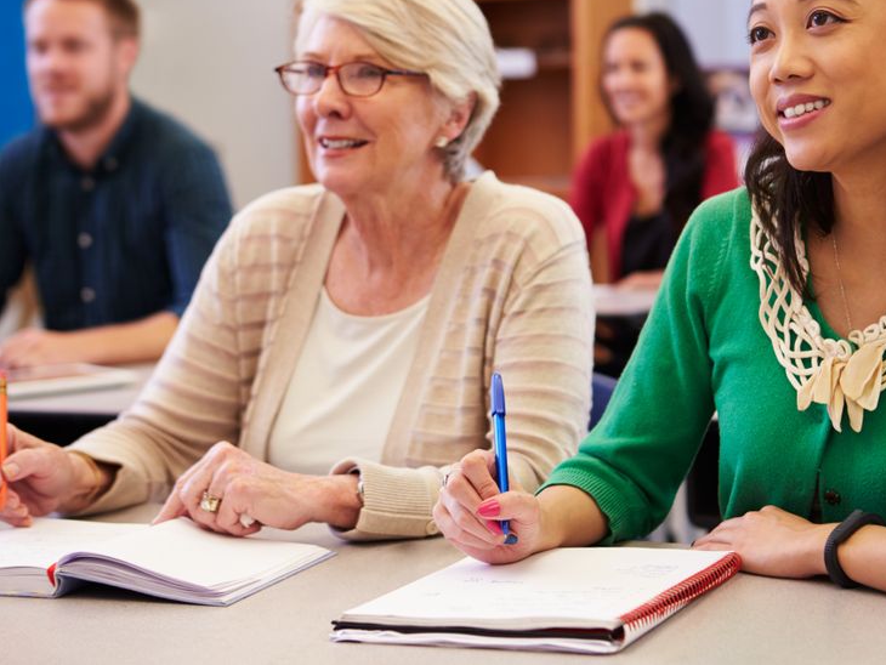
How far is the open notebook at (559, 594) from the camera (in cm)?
138.8
